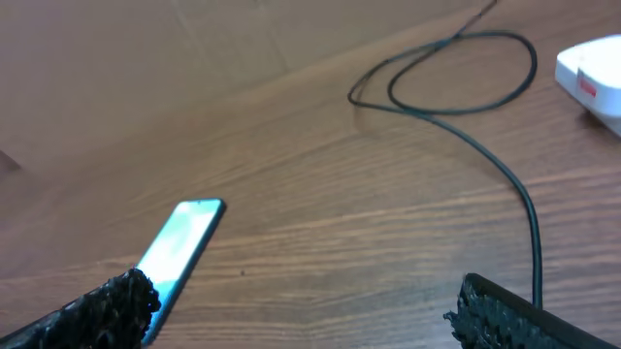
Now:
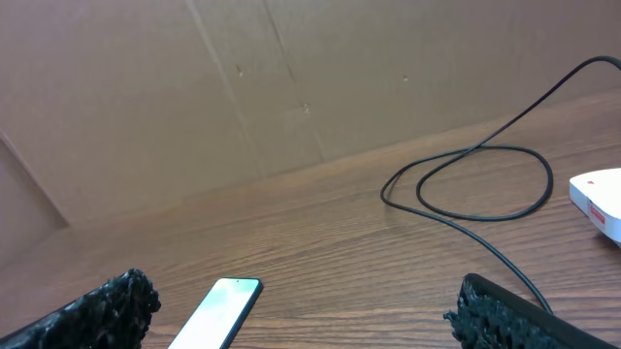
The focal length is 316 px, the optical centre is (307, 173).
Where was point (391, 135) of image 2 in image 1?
[360, 33]
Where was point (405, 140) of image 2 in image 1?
[376, 38]
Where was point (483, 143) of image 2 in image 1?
[462, 32]
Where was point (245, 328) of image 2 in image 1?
[209, 248]
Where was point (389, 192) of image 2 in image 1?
[358, 94]
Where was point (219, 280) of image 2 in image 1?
[180, 204]
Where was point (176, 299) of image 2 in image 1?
[136, 229]
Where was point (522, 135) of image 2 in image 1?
[504, 18]
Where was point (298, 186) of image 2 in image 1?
[261, 100]
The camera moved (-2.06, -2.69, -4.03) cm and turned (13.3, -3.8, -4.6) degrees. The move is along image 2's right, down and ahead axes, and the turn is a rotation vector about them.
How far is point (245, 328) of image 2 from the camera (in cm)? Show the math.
In image 1: (209, 248)
Lens distortion: small
Without the rotation = (209, 248) rotated by (-13.3, 3.8, 4.6) degrees = (215, 321)
Shift in x = 215 − 245 = -30 px
Pixels from centre = 215 − 307 = -92 px
Depth = (focal length × move right − pixels from centre × move ahead) / shift = (316 × (-2.06) − (-92) × (-4.03)) / (-30) = (-650.96 − 370.76) / (-30) = -1021.72 / (-30) = 34.1 cm
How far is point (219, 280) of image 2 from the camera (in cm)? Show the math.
In image 1: (180, 204)
Lens distortion: small
Without the rotation = (180, 204) rotated by (-13.3, 3.8, 4.6) degrees = (193, 269)
Shift in x = 193 − 219 = -26 px
Pixels from centre = 193 − 307 = -114 px
Depth = (focal length × move right − pixels from centre × move ahead) / shift = (316 × (-2.06) − (-114) × (-4.03)) / (-26) = (-650.96 − 459.42) / (-26) = -1110.38 / (-26) = 42.7 cm
